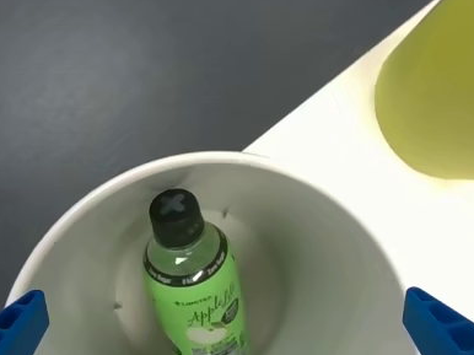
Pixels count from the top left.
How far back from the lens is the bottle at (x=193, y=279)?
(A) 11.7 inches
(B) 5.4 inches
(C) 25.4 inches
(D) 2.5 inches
A
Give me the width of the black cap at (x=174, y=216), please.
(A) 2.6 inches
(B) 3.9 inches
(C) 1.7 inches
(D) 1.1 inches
D
